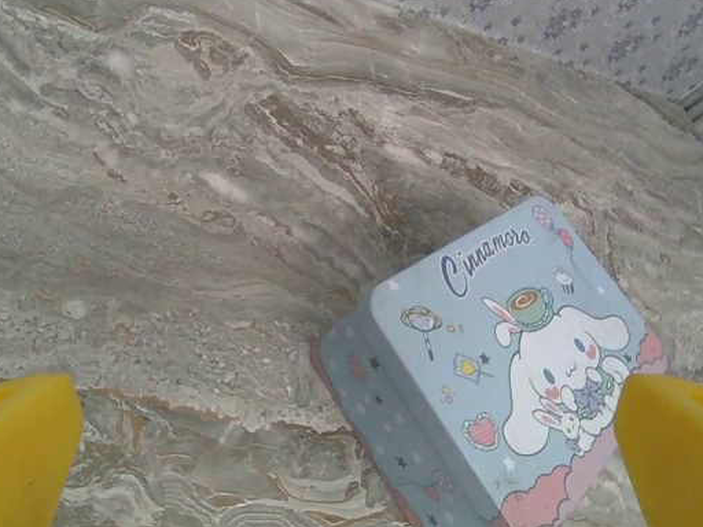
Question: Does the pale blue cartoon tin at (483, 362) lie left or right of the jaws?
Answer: right

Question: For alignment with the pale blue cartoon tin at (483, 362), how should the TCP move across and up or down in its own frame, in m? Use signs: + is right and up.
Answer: (0.066, -0.108)

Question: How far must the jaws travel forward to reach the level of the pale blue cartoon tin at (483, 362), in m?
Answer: 0.130

